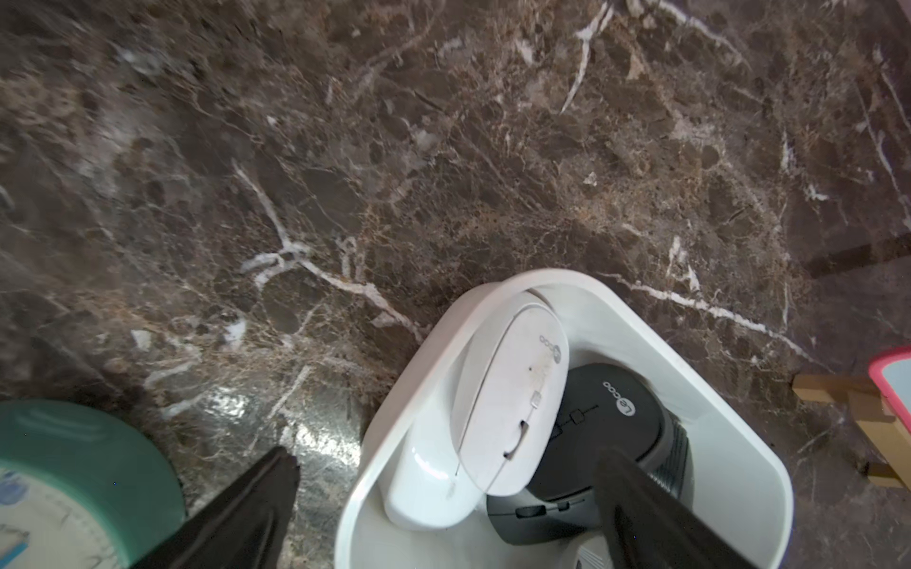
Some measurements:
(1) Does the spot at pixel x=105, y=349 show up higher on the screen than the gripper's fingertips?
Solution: Yes.
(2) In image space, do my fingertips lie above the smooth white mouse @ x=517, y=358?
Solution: No.
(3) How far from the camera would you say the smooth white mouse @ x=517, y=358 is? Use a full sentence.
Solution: The smooth white mouse @ x=517, y=358 is at a depth of 5.6 inches.
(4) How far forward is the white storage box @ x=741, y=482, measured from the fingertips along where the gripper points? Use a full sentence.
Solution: The forward offset of the white storage box @ x=741, y=482 from the gripper's fingertips along the approach axis is 2.2 inches.
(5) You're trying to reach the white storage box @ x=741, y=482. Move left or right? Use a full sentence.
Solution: Relative to my fingers, the white storage box @ x=741, y=482 is on my right.
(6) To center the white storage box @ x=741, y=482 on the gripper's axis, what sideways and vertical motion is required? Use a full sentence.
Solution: The alignment correction needed for the white storage box @ x=741, y=482 in the gripper's frame is 6.9 inches right and 3.8 inches down.
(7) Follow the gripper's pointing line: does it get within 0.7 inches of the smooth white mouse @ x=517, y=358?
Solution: No
